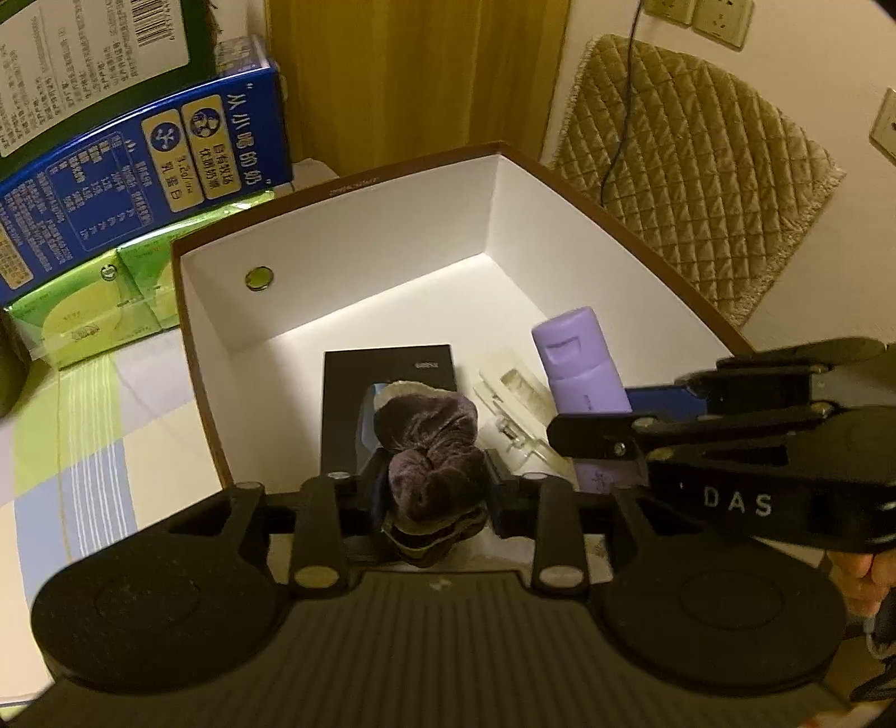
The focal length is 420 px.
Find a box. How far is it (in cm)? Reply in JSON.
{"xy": [462, 248], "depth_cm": 35.9}
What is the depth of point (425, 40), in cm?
44.5
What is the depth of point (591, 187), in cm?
62.1
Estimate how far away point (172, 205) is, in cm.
23.9
